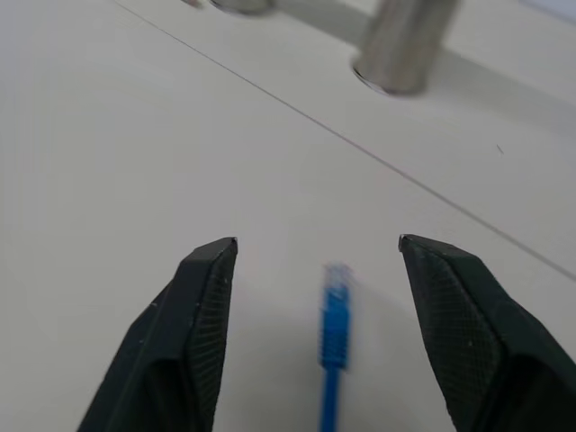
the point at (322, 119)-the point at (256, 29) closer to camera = point at (322, 119)
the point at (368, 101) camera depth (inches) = 10.1
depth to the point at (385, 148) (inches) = 8.9
